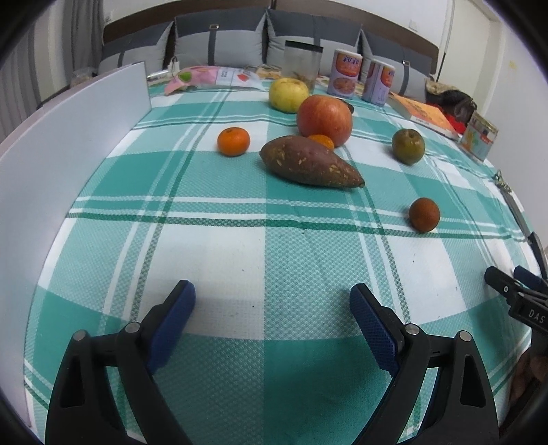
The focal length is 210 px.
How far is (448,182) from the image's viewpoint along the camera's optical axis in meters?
0.229

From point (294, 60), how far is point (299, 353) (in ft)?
1.607

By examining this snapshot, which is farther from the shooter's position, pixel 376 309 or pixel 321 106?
pixel 321 106

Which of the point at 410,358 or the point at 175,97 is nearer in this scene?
the point at 410,358

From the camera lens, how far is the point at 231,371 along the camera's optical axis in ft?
0.291

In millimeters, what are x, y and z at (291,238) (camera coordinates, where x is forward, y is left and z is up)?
(144, -14, -8)

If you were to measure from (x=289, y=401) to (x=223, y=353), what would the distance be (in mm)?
44

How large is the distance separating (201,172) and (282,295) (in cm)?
13.4

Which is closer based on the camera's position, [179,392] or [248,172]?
[179,392]

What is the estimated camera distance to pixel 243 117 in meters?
0.271

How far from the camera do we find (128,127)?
24.1 cm

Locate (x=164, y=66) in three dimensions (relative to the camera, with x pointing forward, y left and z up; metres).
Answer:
(0.894, 0.657, 0.983)

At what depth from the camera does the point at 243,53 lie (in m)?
0.888

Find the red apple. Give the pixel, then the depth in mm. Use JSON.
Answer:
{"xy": [324, 116], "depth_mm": 199}

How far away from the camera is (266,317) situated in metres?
0.110

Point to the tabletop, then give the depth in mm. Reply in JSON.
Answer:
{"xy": [260, 260], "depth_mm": 132}

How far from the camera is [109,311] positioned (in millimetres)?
97

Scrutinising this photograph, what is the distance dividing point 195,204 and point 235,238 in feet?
0.153

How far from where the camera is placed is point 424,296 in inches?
4.72
